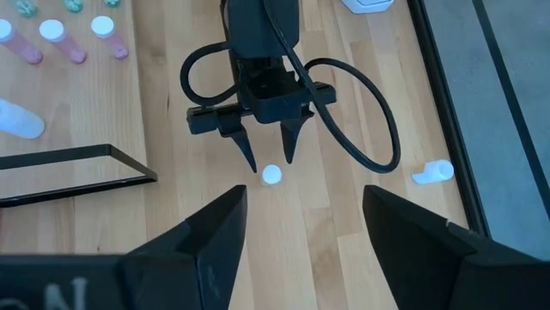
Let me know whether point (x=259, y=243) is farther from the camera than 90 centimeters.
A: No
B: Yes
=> A
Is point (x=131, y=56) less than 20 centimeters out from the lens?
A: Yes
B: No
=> B
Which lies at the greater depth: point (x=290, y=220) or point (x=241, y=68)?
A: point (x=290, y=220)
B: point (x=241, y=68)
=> A
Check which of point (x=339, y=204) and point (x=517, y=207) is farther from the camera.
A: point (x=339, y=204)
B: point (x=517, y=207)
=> B
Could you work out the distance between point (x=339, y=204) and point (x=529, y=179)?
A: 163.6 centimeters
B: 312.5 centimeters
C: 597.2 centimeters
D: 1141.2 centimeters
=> A
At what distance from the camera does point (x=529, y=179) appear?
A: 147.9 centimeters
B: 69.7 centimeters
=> A
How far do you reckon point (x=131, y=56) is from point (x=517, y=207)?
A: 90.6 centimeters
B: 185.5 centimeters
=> B
